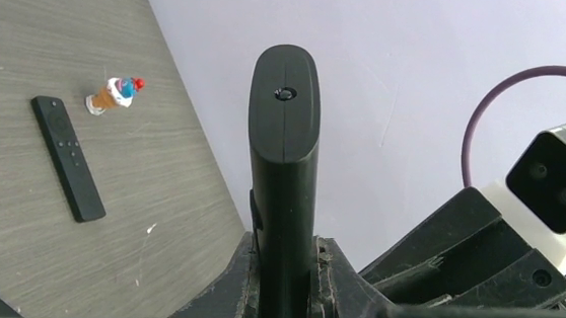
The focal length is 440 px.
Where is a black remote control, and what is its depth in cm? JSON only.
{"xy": [58, 131], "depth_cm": 49.3}
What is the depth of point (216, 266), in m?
0.726
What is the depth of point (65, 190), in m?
0.483
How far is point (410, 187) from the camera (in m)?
0.834
